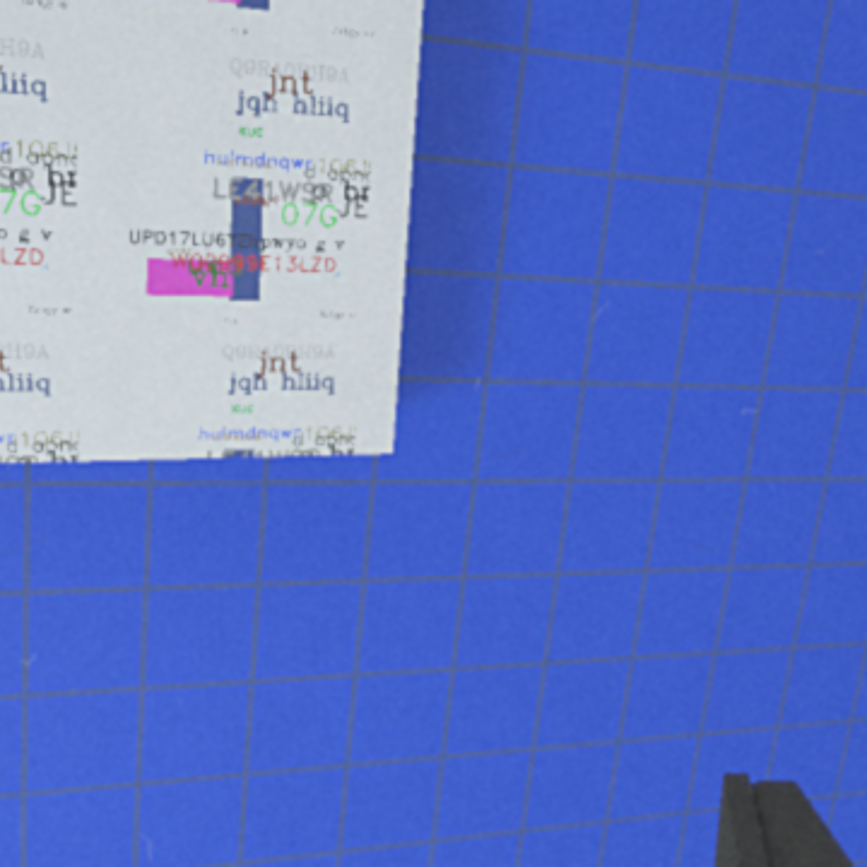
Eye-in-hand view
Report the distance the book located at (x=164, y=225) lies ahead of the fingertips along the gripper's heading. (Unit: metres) 0.279
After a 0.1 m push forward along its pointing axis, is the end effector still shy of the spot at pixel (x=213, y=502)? yes
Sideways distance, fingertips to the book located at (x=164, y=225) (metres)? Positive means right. -0.077
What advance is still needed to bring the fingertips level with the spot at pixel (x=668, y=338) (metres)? 0.355
